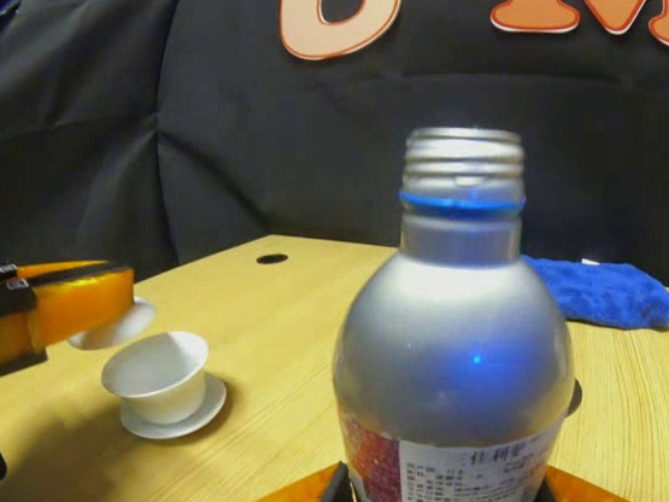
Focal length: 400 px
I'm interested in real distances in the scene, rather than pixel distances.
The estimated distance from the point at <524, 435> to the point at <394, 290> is 4.8 centimeters.
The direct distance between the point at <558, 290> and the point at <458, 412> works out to 40.6 centimeters.
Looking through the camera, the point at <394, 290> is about 8.2 centimeters away.
